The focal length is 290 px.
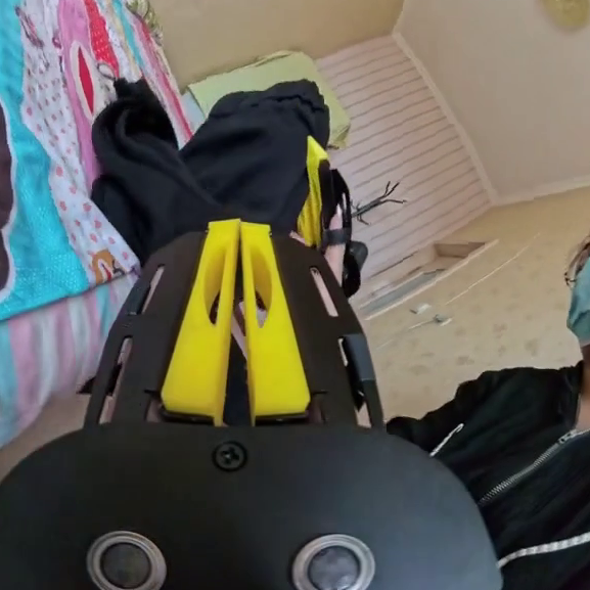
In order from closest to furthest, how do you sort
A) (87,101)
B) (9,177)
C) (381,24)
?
(9,177) → (87,101) → (381,24)

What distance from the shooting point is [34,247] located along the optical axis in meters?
0.158

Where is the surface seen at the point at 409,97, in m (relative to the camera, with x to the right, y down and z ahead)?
(1.291, -1.944, 2.456)

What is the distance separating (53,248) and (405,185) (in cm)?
295.9

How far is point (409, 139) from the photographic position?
255.1 cm

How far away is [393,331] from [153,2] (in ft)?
7.933

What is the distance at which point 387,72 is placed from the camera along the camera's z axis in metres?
2.359

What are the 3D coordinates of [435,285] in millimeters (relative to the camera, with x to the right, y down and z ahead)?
(993, -30, 1967)

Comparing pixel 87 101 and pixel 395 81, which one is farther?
pixel 395 81

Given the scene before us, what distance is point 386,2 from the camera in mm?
1700

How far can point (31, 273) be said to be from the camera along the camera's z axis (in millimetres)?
152

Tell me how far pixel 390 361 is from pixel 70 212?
1.459 metres

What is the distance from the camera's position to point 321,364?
0.078 meters

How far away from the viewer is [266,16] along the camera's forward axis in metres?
1.468

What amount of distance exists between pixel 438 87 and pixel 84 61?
3388 mm

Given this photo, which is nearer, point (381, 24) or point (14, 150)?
point (14, 150)

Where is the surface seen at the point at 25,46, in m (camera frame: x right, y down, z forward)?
(-0.312, -0.279, 0.150)

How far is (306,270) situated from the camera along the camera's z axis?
101 millimetres

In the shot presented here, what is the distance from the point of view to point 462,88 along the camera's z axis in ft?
7.049

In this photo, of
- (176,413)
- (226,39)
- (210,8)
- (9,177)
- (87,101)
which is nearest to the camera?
(176,413)

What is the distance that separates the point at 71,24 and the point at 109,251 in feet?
1.696

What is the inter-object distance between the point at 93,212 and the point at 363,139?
2.791 metres

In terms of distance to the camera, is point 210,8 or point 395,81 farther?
point 395,81
